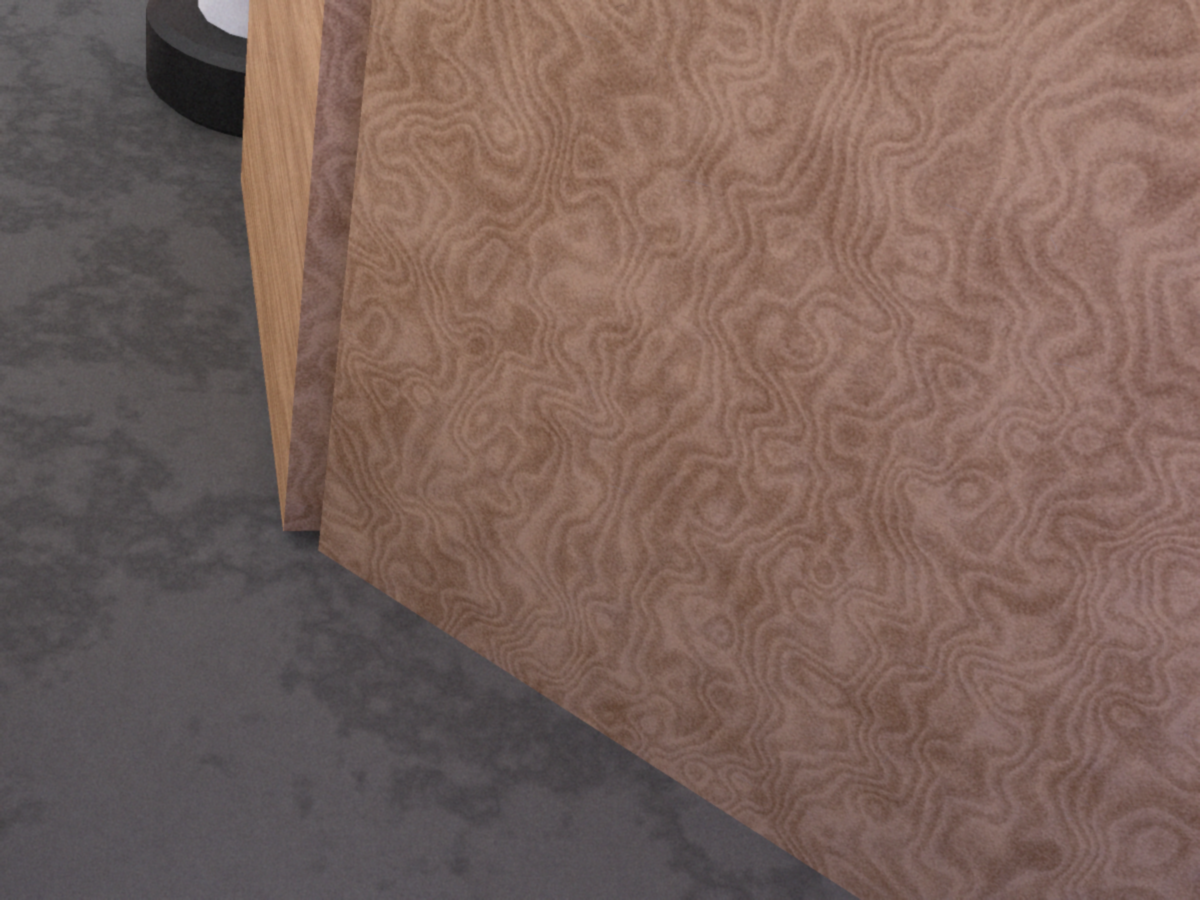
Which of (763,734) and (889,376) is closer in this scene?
(889,376)

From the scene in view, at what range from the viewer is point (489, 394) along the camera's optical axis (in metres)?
0.396

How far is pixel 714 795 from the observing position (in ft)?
1.372

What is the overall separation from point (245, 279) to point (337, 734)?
0.210 m

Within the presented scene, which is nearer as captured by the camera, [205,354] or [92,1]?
[205,354]

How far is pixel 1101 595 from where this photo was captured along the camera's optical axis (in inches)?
12.74

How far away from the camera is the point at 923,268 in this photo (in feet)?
1.023

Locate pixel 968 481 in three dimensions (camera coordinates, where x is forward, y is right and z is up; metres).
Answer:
(0.329, 0.077, -0.007)

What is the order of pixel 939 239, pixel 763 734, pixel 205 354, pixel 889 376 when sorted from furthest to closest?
pixel 205 354, pixel 763 734, pixel 889 376, pixel 939 239

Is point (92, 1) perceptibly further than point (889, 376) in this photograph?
Yes

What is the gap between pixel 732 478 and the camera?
14.34 inches

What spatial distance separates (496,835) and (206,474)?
15.4cm

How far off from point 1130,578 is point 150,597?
0.262 meters

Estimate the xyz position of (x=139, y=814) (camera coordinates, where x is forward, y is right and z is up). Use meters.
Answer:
(0.385, -0.112, -0.089)

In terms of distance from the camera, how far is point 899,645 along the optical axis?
359 millimetres

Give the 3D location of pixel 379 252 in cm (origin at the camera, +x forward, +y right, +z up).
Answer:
(39.5, -5.5, 4.9)

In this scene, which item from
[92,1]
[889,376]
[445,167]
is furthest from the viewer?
[92,1]

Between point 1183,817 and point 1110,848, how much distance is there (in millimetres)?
21

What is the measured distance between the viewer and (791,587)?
0.370 meters

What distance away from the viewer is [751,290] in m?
0.337

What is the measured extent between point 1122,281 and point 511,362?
0.500ft

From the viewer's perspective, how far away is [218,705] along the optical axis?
41.5 cm
